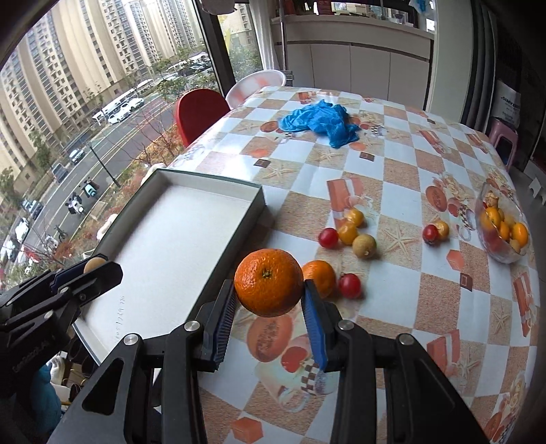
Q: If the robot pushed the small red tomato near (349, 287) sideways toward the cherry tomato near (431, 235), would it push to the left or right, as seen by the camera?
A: right
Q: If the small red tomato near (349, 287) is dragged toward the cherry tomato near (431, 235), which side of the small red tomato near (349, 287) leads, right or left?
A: right
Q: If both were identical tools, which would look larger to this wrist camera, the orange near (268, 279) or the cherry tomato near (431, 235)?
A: the orange
